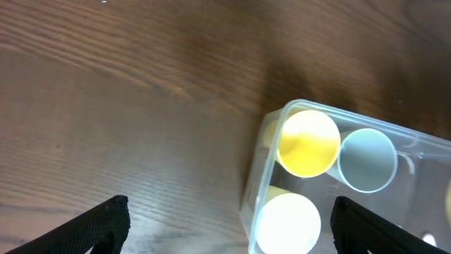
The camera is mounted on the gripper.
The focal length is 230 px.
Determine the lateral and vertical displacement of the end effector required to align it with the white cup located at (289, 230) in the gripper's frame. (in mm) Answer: Right by 70 millimeters, down by 143 millimeters.
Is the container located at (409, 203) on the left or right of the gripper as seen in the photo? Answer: Right.
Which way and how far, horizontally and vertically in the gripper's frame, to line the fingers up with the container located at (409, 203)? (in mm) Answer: Right by 312 millimeters, down by 215 millimeters.
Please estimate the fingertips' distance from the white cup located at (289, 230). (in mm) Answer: ~192 millimeters.
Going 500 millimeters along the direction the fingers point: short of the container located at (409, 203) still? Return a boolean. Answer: False
